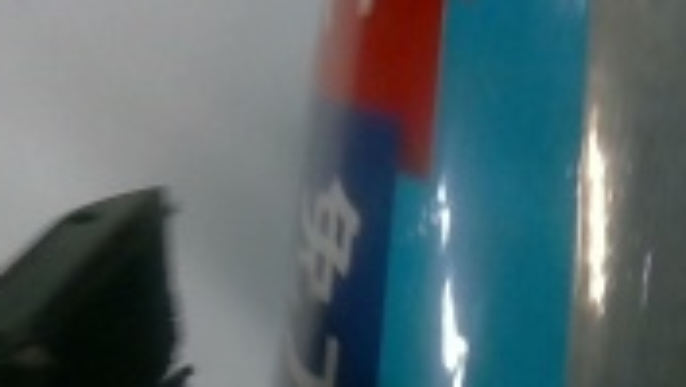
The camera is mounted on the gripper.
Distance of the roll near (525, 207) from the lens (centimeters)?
It's roughly 8.5 centimeters from the lens.

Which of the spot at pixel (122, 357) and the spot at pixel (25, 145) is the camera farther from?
The spot at pixel (25, 145) is the more distant one.

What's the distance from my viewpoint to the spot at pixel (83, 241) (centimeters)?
Approximately 8.4 centimeters.

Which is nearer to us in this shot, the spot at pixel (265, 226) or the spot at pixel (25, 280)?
The spot at pixel (25, 280) is closest.

